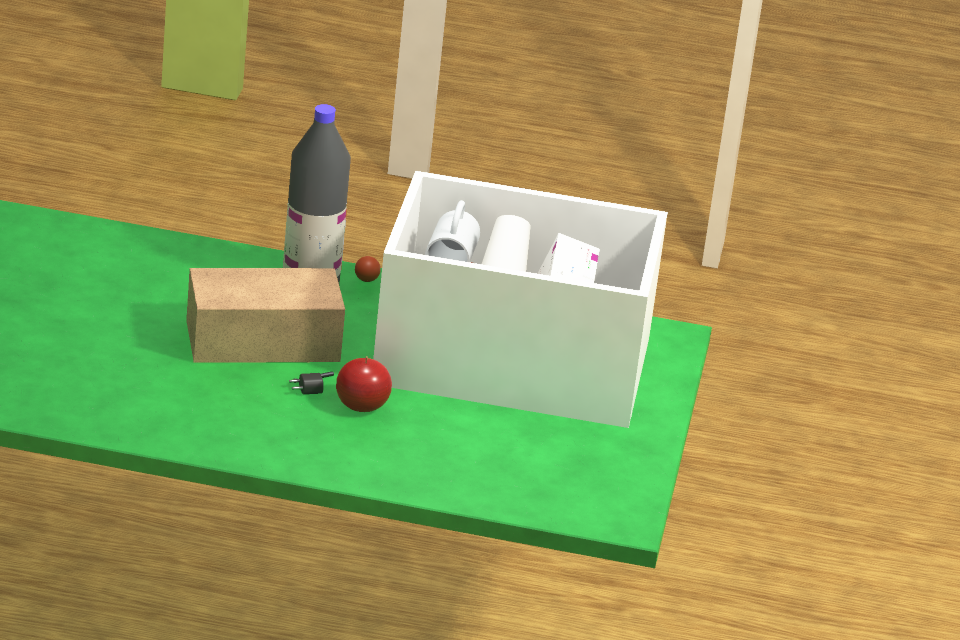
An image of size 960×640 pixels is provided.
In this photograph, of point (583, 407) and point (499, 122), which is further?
point (499, 122)

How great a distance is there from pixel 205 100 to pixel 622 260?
2146 millimetres

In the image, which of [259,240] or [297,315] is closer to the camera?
[297,315]

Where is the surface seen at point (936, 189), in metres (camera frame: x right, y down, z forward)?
(0.956, -0.273, 6.741)

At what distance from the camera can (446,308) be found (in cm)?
459.8

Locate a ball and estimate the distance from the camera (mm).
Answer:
(367, 269), 4909 mm

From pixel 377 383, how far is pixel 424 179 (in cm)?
37.0

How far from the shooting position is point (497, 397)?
4.66m

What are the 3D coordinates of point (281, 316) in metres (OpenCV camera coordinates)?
(-0.288, -0.005, 4.667)

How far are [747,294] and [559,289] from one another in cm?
177.1

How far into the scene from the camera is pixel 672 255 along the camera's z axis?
6382 mm

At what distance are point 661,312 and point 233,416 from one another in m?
1.76

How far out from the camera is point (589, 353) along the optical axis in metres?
4.60

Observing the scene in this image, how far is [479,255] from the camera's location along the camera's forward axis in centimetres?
483.1

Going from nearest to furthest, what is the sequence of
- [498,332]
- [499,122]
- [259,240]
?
[498,332], [259,240], [499,122]

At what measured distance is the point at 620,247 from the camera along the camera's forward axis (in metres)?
4.79

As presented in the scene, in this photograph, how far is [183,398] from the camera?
4597mm

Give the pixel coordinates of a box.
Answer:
(265,315)

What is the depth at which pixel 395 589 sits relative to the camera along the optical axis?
209.04 inches
